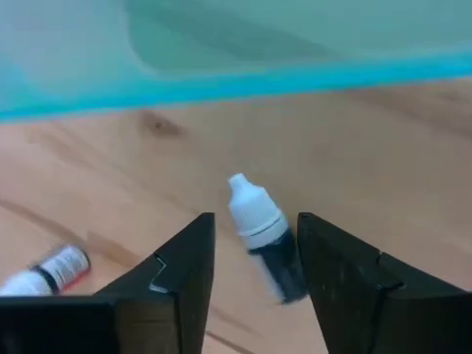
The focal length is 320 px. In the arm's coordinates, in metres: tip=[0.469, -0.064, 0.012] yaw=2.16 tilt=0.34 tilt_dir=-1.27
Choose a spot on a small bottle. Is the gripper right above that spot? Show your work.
Small bottle: pixel (259, 217)
Going straight down, the gripper lands at: (268, 221)
Offset right in the picture ≈ -0.003 m
Offset up in the picture ≈ 0.001 m
Picture right, in the arm's axes = (cos(yaw), sin(yaw)) = (cos(2.16), sin(2.16)) = (-0.556, 0.831)
Picture up, in the arm's axes = (-sin(yaw), cos(yaw)) = (-0.831, -0.556)
Move = offset right · picture right + offset up · picture up = -0.003 · (-0.556, 0.831) + 0.001 · (-0.831, -0.556) = (0.001, -0.003) m
New position = tip + move = (0.469, -0.064) + (0.001, -0.003) = (0.470, -0.067) m
Distance to move = √(0.001² + (-0.003)²) = 0.003 m
Lined up (within 0.02 m)? 0.003 < 0.02, so yes
